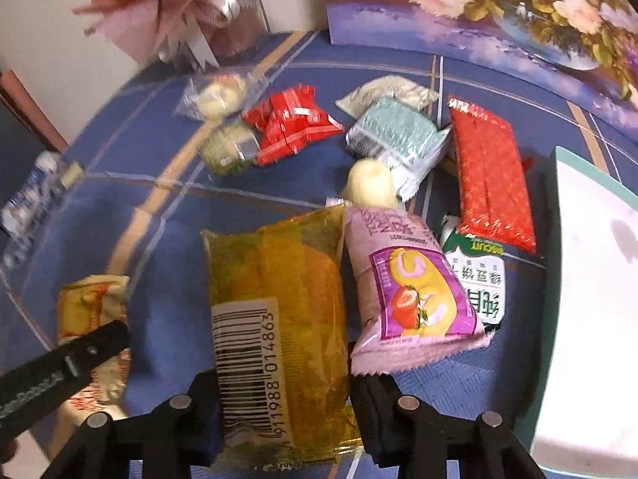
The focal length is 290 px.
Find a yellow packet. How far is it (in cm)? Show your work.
Location: (276, 287)
Endpoints: (213, 344), (345, 334)
Apparent span = √((345 - 213)² + (344 - 334)²) = 132 px
Physical span ≈ 4.3 cm
Depth = focal length · physical span / apparent span = 290 · 4.3 / 132 = 9.4 cm
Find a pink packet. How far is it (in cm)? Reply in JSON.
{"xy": [419, 318], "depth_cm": 9.7}
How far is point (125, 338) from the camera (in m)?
0.137
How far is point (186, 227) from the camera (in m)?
0.222
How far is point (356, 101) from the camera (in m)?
0.233
